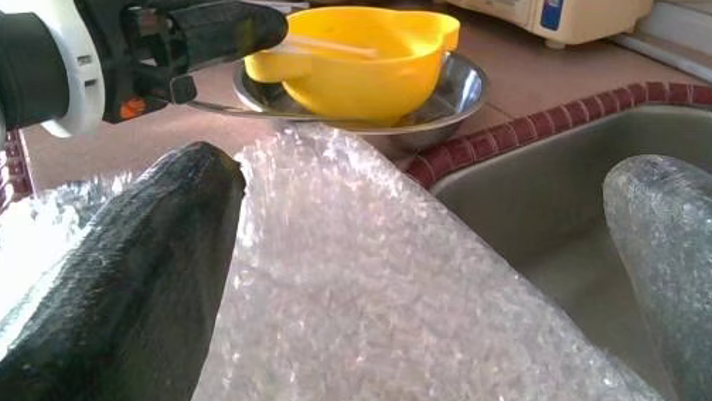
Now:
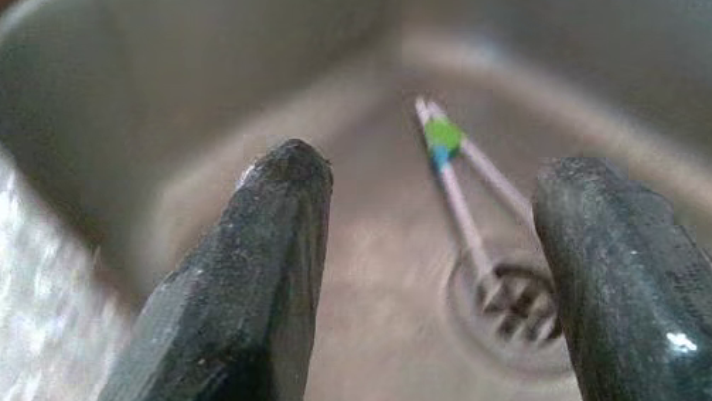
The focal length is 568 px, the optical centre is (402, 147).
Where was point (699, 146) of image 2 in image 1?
out of view
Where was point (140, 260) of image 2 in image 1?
hidden
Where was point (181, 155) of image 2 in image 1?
hidden
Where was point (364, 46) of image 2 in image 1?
[587, 235]
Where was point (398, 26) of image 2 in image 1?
hidden
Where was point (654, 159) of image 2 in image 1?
out of view
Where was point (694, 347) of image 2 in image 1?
on the gripper
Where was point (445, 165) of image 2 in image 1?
hidden
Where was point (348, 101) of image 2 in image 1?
[573, 279]
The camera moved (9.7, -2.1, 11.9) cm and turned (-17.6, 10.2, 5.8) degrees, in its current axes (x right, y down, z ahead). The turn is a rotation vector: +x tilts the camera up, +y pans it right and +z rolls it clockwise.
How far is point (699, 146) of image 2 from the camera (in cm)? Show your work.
Same point in image 1: out of view, so can't triangulate
Depth ≈ 35.1 cm
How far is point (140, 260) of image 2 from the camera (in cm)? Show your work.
Same point in image 1: hidden, so can't triangulate
Depth ≈ 30.1 cm
